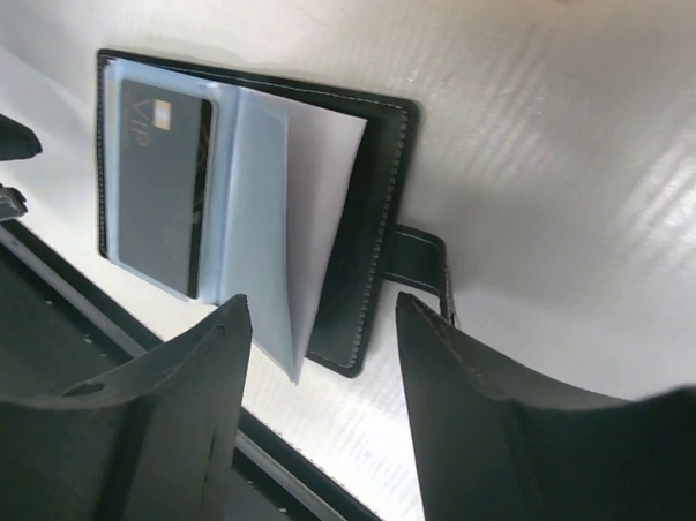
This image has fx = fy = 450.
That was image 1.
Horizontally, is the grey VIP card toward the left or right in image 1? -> left
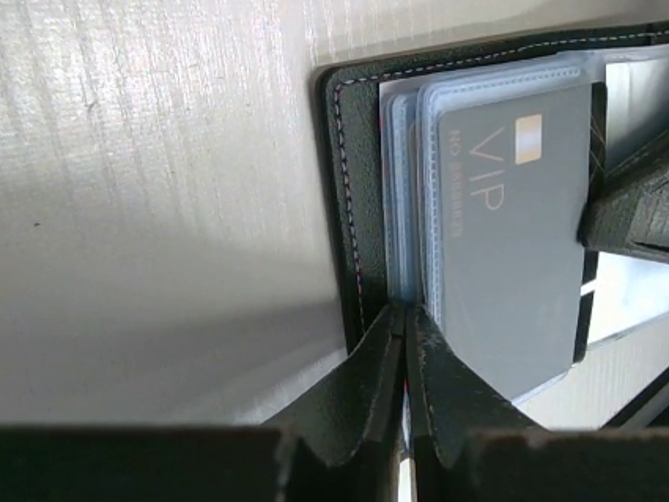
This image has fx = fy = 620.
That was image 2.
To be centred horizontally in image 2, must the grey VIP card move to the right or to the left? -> left
